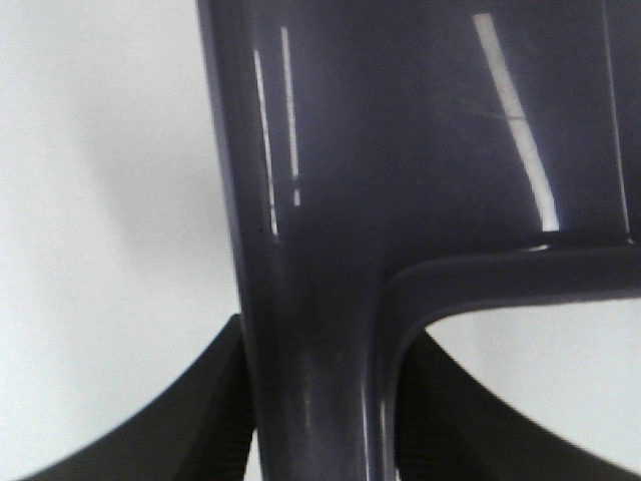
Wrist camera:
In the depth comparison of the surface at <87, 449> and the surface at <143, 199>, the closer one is the surface at <87, 449>.
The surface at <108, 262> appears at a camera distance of 0.161 meters.
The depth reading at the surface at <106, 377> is 0.181 meters.
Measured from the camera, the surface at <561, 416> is 0.167 meters away.
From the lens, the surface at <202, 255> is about 0.157 meters away.
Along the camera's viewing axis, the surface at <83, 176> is 0.149 meters out.
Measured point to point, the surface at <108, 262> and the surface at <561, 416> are 0.158 meters apart.
